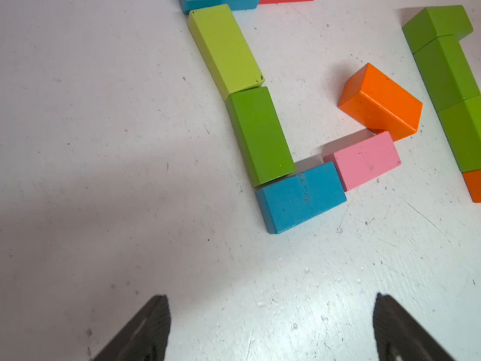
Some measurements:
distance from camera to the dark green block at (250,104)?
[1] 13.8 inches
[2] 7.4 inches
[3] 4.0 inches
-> 2
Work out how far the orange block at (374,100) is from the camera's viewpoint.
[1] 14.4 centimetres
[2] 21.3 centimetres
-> 2
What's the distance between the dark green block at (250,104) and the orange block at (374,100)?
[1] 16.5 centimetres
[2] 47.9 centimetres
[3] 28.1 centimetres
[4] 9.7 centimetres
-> 4
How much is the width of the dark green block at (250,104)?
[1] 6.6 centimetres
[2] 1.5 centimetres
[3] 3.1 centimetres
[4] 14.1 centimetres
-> 3
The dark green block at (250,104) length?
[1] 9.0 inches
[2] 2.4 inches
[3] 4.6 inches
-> 2
